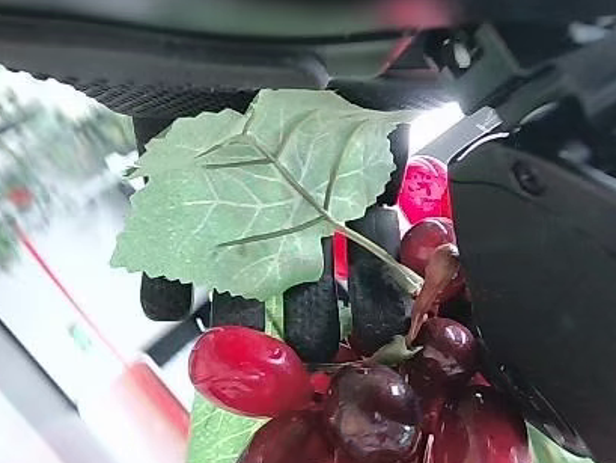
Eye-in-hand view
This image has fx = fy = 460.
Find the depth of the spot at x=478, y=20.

The camera is 0.053m from the spot at x=478, y=20.

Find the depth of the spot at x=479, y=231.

The camera is 0.074m from the spot at x=479, y=231.

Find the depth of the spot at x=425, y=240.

The camera is 0.116m from the spot at x=425, y=240.

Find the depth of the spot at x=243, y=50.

The camera is 0.056m from the spot at x=243, y=50.

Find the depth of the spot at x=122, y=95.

The camera is 0.076m from the spot at x=122, y=95.

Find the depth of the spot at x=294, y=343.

The camera is 0.110m from the spot at x=294, y=343.

